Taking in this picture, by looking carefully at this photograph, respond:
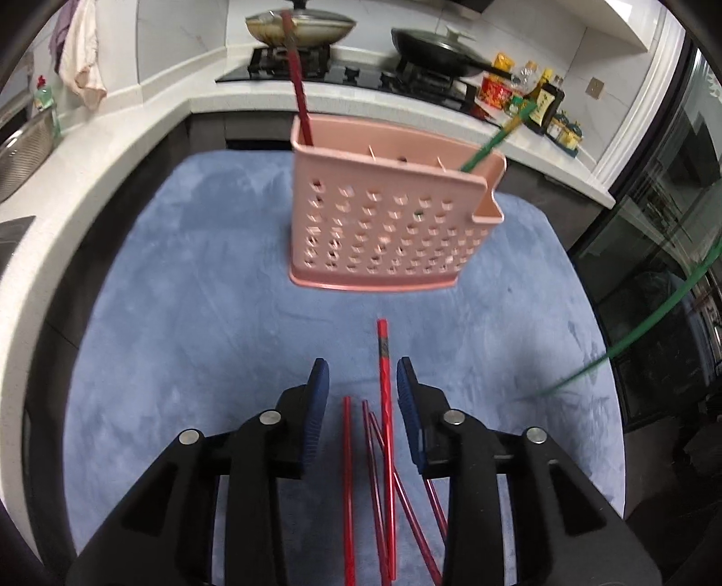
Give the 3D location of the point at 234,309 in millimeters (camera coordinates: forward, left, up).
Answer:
(238, 117, -15)

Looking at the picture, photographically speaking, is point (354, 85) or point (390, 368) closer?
point (390, 368)

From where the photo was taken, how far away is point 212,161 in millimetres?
350

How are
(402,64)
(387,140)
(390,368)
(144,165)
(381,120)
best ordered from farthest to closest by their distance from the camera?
(402,64)
(381,120)
(144,165)
(390,368)
(387,140)

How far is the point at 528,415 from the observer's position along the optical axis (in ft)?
0.76

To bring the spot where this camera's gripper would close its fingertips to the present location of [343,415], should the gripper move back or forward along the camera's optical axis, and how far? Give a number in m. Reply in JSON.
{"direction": "forward", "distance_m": 0.077}

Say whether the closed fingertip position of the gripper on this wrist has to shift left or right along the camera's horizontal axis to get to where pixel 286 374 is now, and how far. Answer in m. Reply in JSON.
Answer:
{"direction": "left", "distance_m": 0.062}

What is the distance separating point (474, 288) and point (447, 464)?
27.5 cm

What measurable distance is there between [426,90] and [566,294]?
0.65m

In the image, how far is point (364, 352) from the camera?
24.2 cm

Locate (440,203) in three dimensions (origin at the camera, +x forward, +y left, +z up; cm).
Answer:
(18.8, -5.7, 6.5)

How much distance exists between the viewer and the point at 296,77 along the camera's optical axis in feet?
0.48

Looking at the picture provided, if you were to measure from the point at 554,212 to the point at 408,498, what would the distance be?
937 mm

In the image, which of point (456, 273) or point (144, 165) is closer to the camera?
point (456, 273)

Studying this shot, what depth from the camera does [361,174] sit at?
16.3 centimetres

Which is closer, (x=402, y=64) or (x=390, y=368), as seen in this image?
(x=390, y=368)

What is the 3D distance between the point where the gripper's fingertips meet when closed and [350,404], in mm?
101

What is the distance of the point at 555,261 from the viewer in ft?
1.27

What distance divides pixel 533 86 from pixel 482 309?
3.567ft

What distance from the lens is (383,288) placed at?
0.28m

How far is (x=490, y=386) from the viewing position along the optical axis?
0.24 m

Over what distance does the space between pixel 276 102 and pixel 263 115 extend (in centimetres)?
4.7

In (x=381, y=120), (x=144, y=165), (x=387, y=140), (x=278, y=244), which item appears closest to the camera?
(x=387, y=140)

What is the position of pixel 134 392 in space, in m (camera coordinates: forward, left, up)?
(0.171, 0.200, -0.088)

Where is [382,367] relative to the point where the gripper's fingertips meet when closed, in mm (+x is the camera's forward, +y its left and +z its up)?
(102, -18, -30)

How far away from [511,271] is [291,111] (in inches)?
20.28

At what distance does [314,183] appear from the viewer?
17.0 cm
